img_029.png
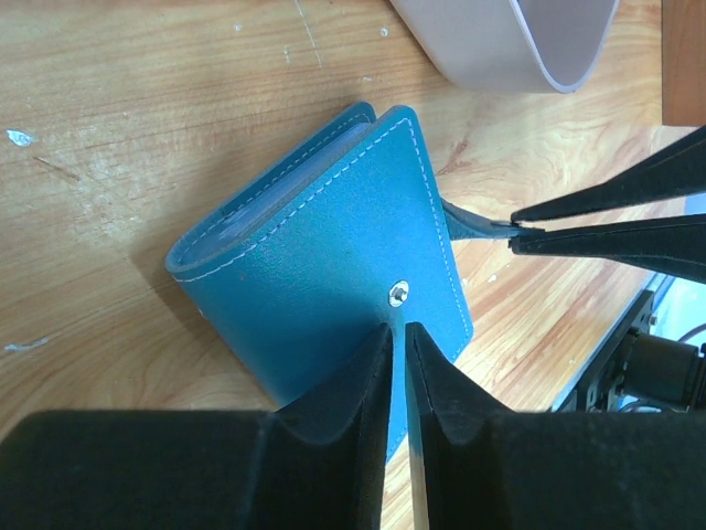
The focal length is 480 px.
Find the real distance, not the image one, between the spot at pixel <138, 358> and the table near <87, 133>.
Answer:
5.1 cm
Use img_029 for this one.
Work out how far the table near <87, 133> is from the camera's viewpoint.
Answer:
10.0 cm
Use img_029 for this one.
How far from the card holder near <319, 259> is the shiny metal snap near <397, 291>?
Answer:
3.3 cm
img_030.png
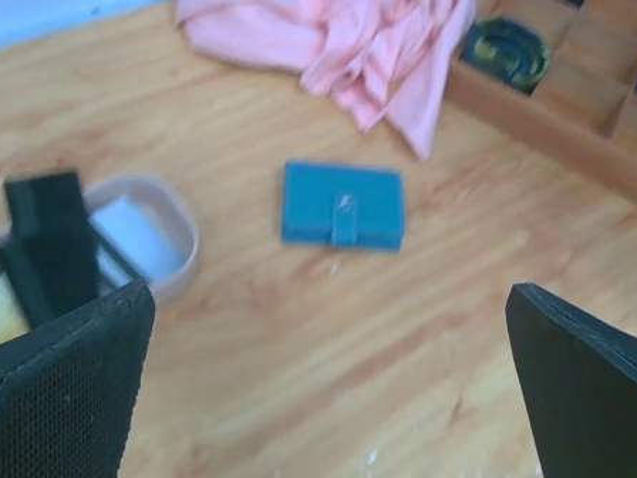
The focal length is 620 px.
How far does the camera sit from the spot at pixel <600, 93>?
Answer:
62.3 cm
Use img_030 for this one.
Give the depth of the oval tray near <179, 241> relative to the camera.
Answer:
48.6 cm
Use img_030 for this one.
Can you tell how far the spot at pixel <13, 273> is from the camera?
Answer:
43.4 cm
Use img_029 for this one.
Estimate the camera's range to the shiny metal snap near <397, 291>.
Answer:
14.2 cm
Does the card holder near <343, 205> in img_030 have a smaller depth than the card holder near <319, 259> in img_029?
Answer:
no
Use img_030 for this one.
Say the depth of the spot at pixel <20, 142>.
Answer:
53.4 cm
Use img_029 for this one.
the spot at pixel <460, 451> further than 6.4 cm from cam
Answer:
no
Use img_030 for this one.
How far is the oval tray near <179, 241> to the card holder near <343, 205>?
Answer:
13.9 cm
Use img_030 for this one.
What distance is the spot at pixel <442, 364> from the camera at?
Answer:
48.9 cm
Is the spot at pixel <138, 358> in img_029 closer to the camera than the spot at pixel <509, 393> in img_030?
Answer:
yes
